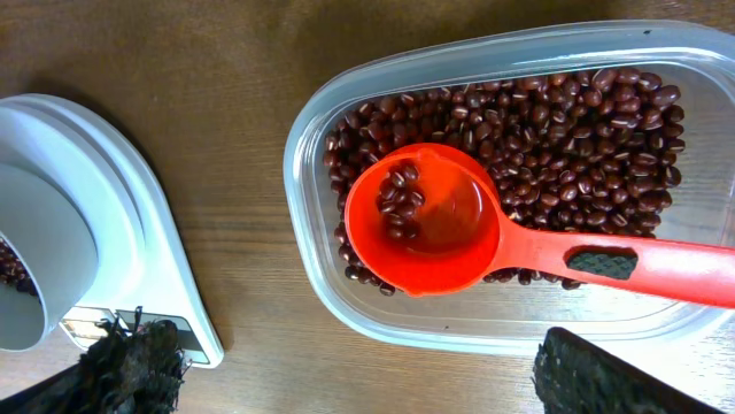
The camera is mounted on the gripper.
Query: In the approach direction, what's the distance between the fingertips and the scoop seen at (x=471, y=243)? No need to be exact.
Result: 6 centimeters or so.
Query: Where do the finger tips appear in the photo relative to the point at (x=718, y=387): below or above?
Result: The finger tips appear above the point at (x=718, y=387) in the photo.
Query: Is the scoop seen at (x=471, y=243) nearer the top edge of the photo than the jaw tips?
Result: Yes.
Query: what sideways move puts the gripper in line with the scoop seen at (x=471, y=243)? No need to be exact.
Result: 4 centimeters to the right, more or less.
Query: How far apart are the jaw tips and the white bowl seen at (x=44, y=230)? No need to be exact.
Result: About 21 centimeters.
